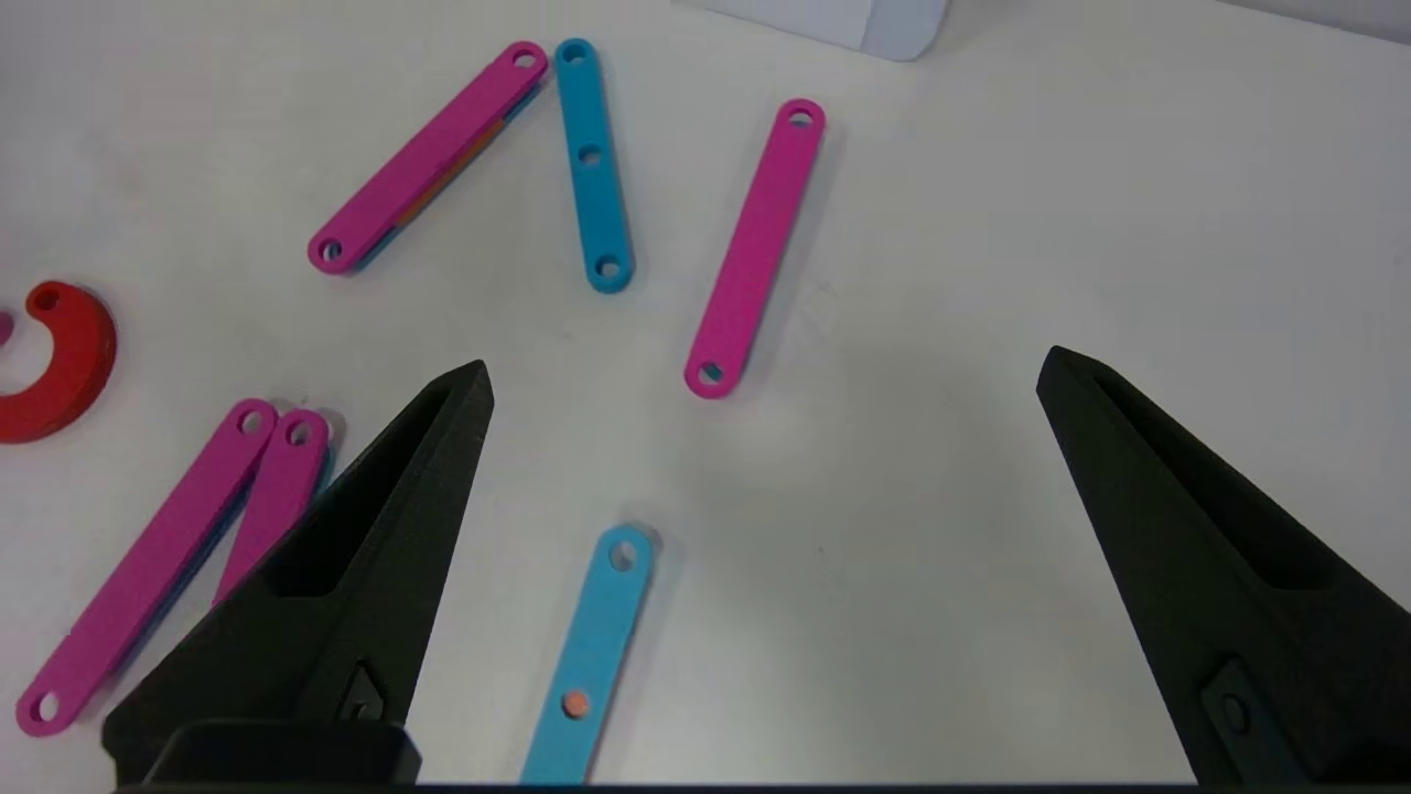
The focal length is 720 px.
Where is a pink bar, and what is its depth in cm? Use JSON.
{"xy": [718, 360], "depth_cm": 26.0}
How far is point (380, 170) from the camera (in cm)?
30.1
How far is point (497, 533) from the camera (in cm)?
25.9
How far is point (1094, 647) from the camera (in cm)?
24.2
